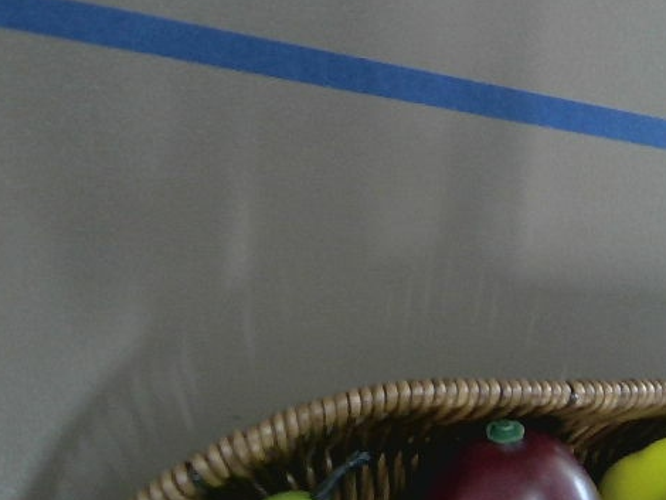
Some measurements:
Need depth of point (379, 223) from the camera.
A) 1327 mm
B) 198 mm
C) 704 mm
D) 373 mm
B
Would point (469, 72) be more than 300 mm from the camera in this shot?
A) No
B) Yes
A
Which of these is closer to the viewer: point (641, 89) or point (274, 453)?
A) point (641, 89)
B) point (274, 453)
B
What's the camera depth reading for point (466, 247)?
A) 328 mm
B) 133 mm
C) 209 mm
C
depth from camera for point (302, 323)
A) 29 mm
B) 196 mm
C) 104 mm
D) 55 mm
B
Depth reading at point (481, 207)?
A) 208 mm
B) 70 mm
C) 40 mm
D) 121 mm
A
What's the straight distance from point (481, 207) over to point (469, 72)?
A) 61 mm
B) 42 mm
B
